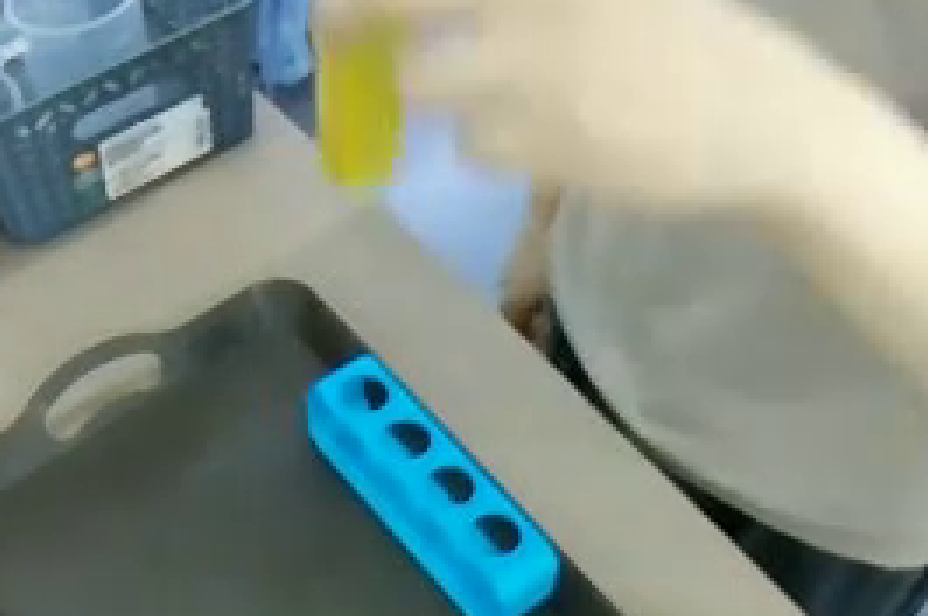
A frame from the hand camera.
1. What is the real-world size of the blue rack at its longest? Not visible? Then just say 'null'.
17.8 cm, roughly.
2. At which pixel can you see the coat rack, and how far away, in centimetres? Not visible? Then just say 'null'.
null
